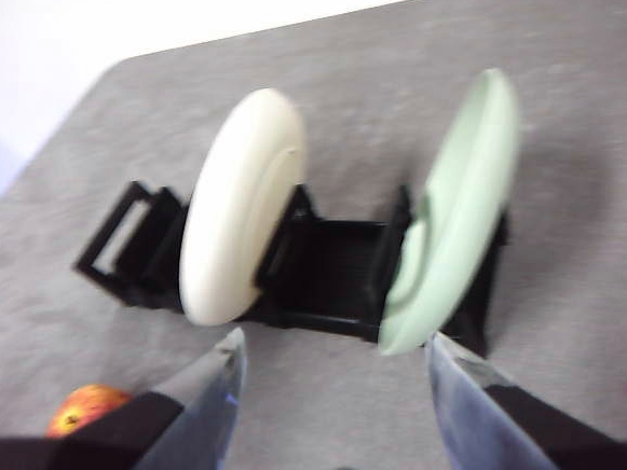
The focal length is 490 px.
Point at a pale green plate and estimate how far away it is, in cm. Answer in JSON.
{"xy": [462, 205], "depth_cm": 24.3}
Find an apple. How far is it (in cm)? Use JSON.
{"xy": [93, 400], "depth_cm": 43.4}
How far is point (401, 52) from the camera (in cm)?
63.5
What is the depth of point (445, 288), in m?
0.259
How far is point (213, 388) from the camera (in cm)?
10.3
